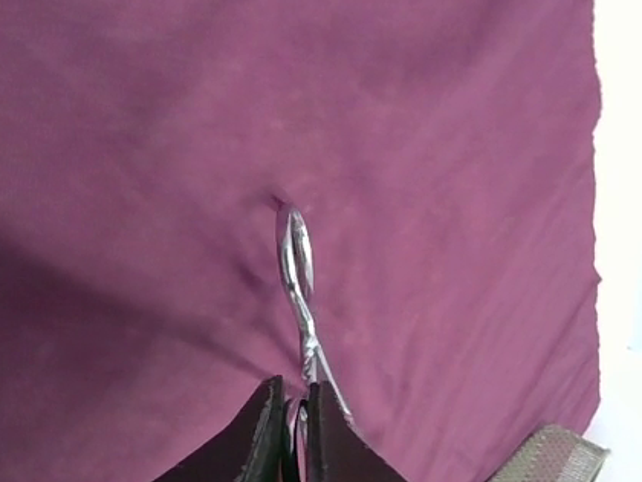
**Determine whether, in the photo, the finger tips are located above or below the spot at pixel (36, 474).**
Above.

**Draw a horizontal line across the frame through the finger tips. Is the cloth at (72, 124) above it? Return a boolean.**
True.

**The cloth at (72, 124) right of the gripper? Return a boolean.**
False

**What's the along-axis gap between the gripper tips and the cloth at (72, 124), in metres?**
0.014 metres.

